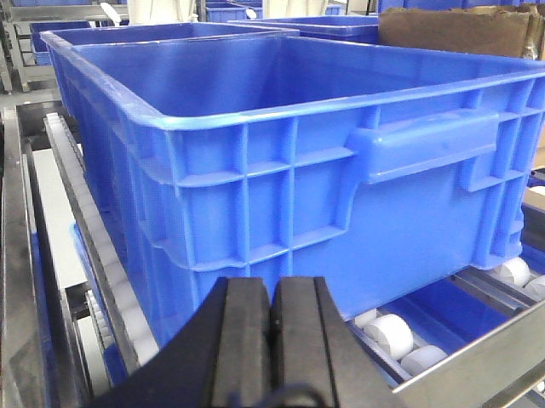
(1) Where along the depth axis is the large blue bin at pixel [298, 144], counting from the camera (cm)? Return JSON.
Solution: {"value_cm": 22.2}
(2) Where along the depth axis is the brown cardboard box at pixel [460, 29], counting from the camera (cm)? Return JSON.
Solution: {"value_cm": 53.6}
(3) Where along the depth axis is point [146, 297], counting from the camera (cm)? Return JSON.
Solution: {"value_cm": 30.6}
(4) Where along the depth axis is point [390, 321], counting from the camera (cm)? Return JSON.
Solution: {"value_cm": 36.2}
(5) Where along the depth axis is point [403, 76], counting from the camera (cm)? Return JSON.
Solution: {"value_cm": 43.3}
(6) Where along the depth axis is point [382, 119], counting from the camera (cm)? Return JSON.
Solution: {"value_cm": 23.9}
